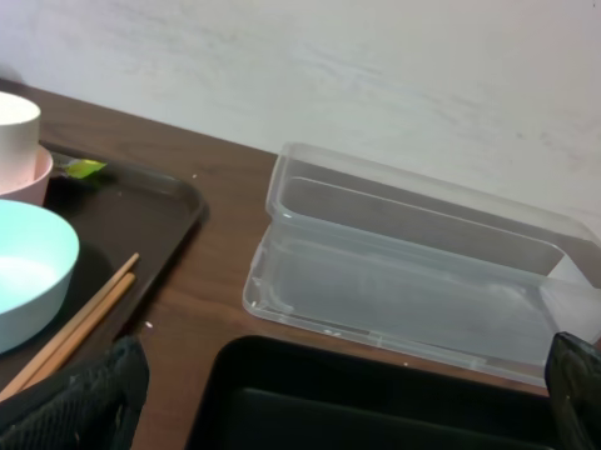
From the fingertips, the distance to the bowl located at (x=9, y=243) comes to 30.8 cm.
